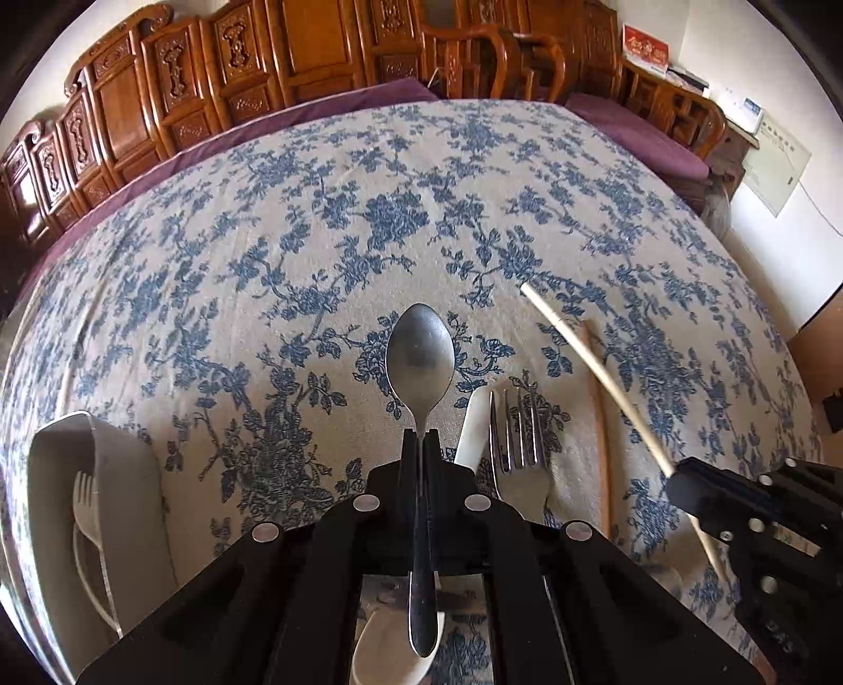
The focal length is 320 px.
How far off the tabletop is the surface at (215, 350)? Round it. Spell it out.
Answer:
zero inches
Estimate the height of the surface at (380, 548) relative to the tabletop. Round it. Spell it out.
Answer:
three inches
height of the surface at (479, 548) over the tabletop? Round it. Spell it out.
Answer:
three inches
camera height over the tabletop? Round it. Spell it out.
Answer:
six inches
